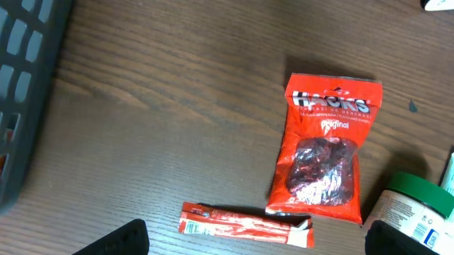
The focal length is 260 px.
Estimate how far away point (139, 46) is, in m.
0.279
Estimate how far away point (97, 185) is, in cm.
27.7
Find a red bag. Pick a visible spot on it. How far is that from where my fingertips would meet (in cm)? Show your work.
Where the fingertips would meet: pixel (252, 234), depth ≈ 9.5 cm
Red bag: pixel (334, 102), depth ≈ 27.8 cm
Forward = object depth - fingertip depth = 27.8 - 9.5 = 18.3 cm
Right of the fingertips ≈ 8.5 cm
Down from the fingertips ≈ -7.7 cm
Distance = √(forward² + right² + down²) = √(18.3² + 8.5² + (-7.7)²) = 21.6 cm
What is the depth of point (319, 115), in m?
0.278
